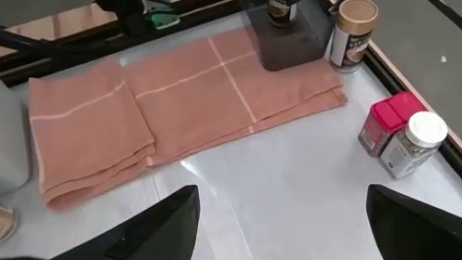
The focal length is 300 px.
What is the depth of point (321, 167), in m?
0.46
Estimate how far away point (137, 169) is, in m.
0.46
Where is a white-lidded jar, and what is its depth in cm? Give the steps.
Position in the image: (415, 141)
Edge pixels: (400, 131), (428, 156)
Size in the image = √((428 − 400)² + (156 − 131)²) = 38 px
Real size ≈ 4.5 cm
Distance from the camera = focal length × real size / size in the image = 300 × 4.5 / 38 = 35.5 cm
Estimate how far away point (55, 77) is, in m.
0.58
